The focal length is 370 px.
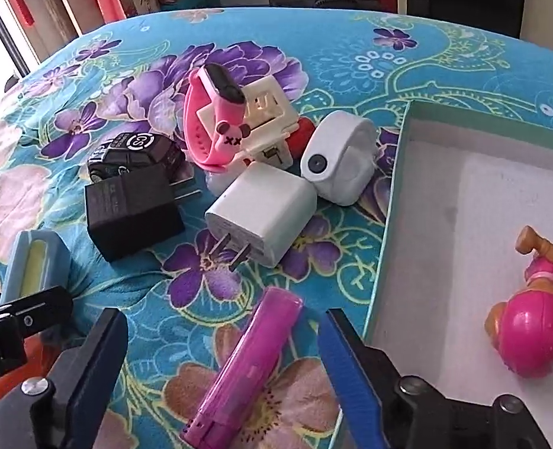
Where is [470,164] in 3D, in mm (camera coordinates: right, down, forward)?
(127, -38, 209)

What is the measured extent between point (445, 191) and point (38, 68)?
0.53m

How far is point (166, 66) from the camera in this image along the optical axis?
334 mm

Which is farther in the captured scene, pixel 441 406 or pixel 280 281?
pixel 280 281

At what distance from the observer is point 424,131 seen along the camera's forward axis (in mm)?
219

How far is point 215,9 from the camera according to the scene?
425 millimetres

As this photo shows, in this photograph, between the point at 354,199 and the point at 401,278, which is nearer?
the point at 401,278

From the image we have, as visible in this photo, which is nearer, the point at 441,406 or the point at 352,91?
the point at 441,406

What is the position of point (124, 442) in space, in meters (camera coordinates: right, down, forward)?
(-0.064, 0.098, 0.130)

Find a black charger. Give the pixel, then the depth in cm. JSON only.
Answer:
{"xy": [133, 212], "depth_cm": 18.1}

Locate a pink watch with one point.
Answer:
[216,111]

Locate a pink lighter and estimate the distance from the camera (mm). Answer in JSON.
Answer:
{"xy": [246, 371], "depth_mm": 143}

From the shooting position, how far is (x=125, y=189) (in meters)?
0.19

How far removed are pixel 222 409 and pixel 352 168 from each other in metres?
0.14

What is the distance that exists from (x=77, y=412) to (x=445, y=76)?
0.32m

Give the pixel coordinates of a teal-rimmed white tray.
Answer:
(391,241)

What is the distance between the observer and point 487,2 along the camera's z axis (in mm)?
889

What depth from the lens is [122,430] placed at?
13.3 cm

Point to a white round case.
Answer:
(340, 164)

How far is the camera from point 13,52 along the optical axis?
1.15 meters

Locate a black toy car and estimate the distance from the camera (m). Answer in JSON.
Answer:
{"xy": [133, 158], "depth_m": 0.215}

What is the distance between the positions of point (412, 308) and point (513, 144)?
5.38 inches

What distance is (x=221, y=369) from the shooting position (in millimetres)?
150
